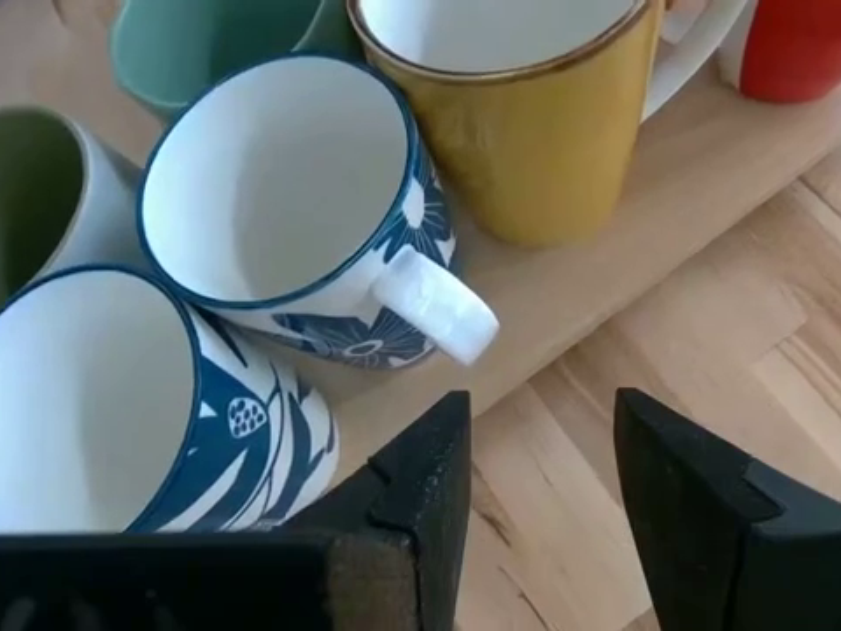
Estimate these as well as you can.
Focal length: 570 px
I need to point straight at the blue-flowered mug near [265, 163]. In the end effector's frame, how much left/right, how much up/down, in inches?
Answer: 3.3in left; 1.5in up
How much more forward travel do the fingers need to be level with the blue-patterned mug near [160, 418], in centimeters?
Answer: 3.3cm
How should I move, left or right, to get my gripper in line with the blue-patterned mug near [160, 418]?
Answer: left
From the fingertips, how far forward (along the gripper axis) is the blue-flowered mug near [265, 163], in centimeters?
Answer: 9.3cm
